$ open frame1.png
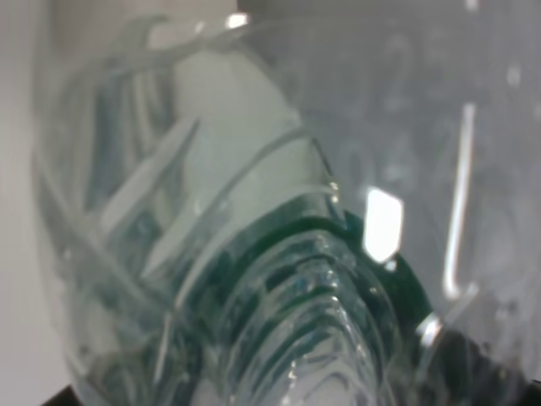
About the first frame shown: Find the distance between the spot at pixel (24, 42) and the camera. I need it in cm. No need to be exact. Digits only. 17
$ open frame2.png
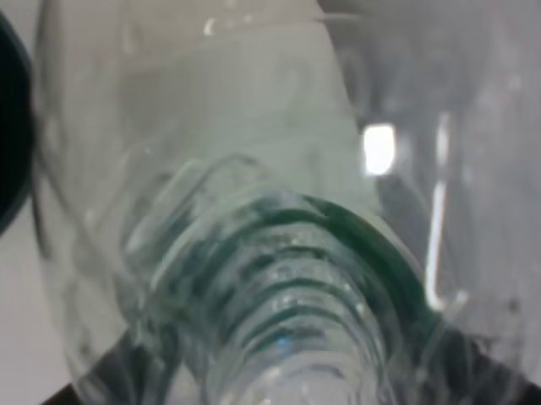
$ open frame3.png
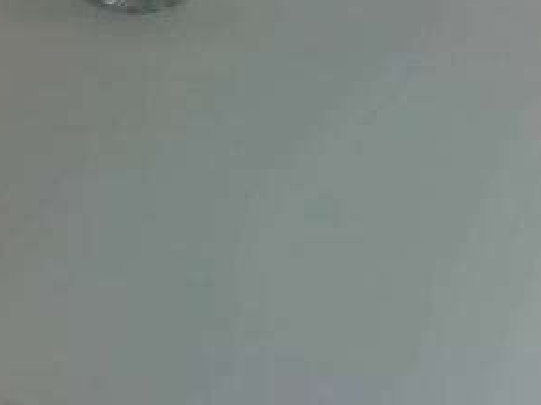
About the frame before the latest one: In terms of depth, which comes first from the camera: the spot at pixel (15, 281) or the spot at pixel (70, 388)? spot at pixel (70, 388)
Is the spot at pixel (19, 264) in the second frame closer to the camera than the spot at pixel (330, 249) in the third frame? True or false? True
